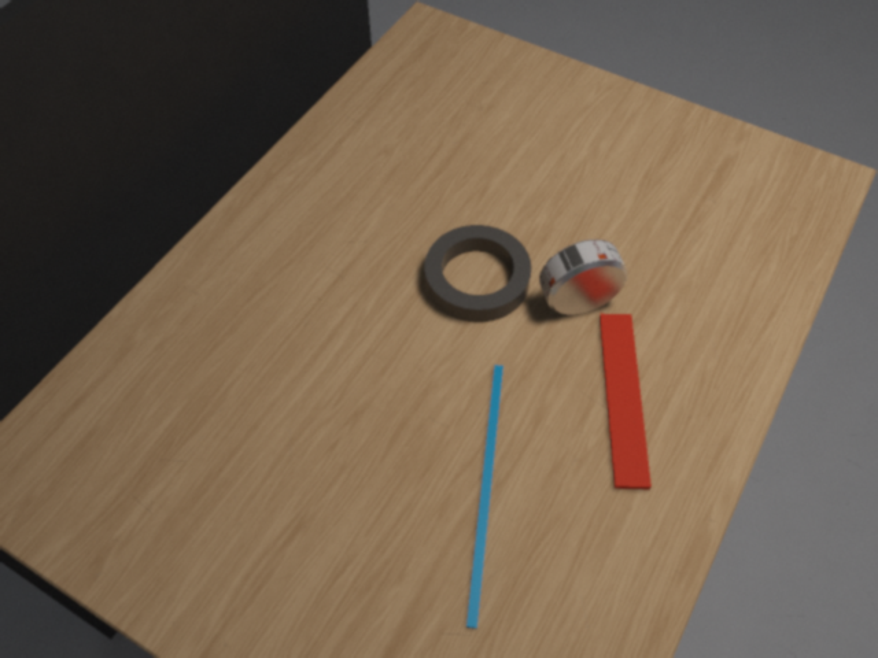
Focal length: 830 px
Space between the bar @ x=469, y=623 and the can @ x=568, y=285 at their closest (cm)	7.7
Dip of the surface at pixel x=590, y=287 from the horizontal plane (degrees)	90
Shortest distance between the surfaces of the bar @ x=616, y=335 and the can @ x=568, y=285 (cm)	0.7
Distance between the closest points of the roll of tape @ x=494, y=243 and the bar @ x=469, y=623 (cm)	5.4
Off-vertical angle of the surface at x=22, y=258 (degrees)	0
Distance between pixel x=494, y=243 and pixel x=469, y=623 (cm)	39.5
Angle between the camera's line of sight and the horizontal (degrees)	57
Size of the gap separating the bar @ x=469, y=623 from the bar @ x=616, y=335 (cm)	10.1
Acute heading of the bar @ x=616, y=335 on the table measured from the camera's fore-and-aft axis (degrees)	2
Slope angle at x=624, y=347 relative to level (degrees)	0
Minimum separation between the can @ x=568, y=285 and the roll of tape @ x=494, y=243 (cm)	1.3
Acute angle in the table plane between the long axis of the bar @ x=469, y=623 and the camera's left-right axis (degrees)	83
